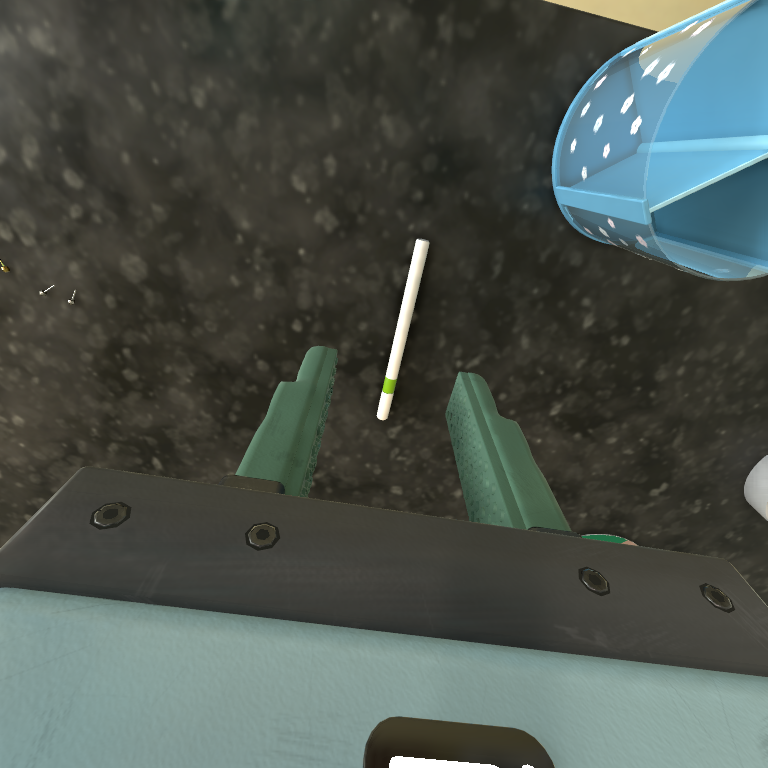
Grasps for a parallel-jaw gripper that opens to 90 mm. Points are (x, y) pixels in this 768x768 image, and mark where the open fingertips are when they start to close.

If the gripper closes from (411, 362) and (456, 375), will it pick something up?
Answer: No

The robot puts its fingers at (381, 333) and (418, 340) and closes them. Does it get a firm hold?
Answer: Yes

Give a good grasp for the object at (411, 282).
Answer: [[379, 332], [420, 340]]

